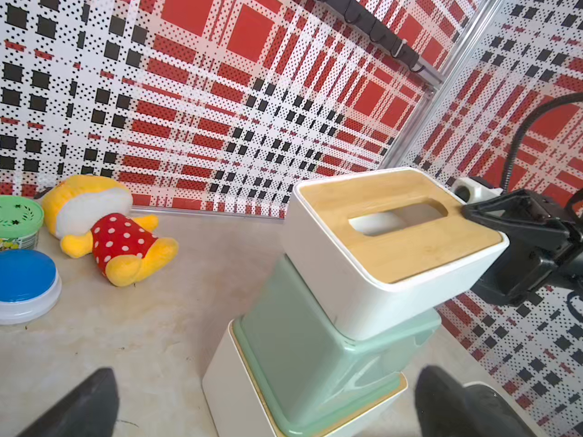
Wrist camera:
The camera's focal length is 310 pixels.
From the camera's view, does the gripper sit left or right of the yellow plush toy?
right
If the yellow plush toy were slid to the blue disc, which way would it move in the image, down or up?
down
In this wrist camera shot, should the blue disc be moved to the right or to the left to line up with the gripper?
right
